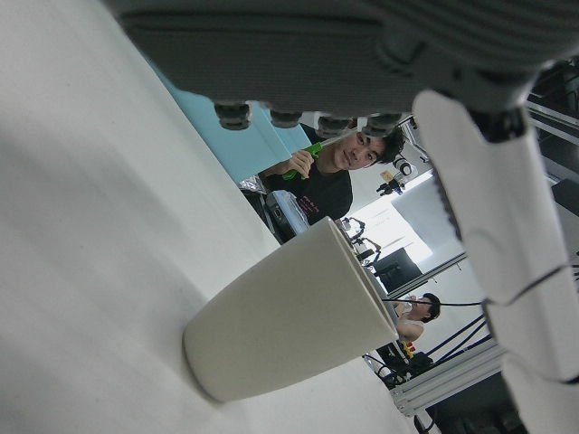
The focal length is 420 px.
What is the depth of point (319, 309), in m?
0.20
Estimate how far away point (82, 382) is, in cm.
15.9
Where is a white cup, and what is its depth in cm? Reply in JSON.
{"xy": [304, 312], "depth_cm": 20.7}
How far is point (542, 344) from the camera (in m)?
0.08
